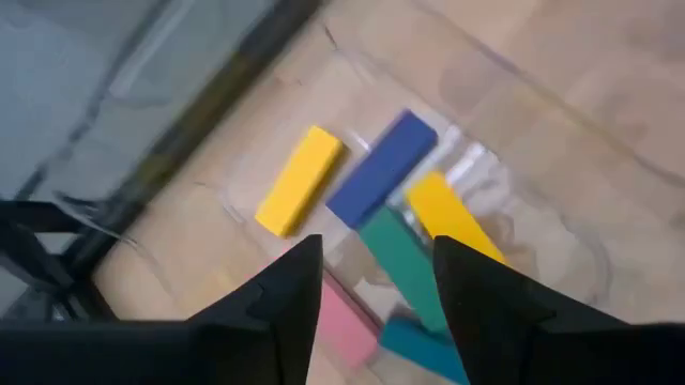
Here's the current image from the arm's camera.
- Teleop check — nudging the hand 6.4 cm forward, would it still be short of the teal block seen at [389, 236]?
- Yes.
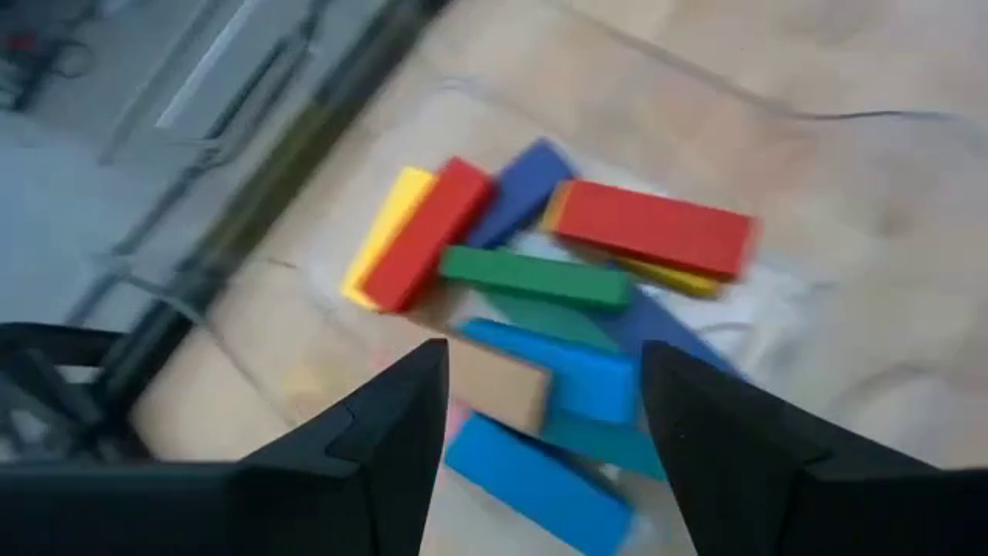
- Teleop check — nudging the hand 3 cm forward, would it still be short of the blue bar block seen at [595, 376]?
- Yes.
